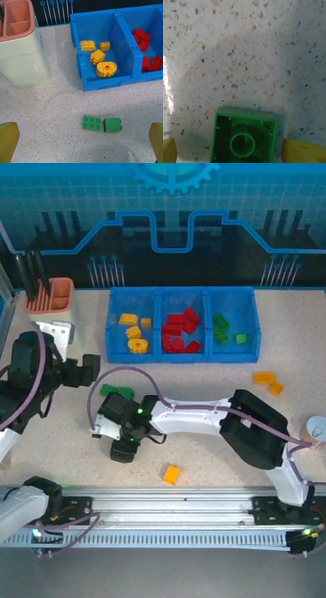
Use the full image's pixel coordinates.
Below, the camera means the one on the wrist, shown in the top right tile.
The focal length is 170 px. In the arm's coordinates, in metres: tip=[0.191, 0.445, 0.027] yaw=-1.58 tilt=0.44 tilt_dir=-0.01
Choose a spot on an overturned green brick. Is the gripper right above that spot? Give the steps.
Overturned green brick: pixel (243, 151)
Spot straight below the gripper: (228, 147)
Gap right in the image ≈ 0.008 m
Gap up in the image ≈ 0.000 m
Image right, in the arm's axes = (cos(yaw), sin(yaw)) = (cos(-1.58), sin(-1.58)) = (-0.009, -1.000)
Image up, in the arm's axes = (-sin(yaw), cos(yaw)) = (1.000, -0.009)
Move = gap right · image right + gap up · image up = 0.008 · (-0.009, -1.000) + 0.000 · (1.000, -0.009) = (0.000, -0.008) m
Goal = tip + move = (0.191, 0.445) + (0.000, -0.008) = (0.191, 0.437) m
Distance to move = √(0.000² + (-0.008)²) = 0.008 m
Lined up (within 0.02 m)? 0.008 < 0.02, so yes
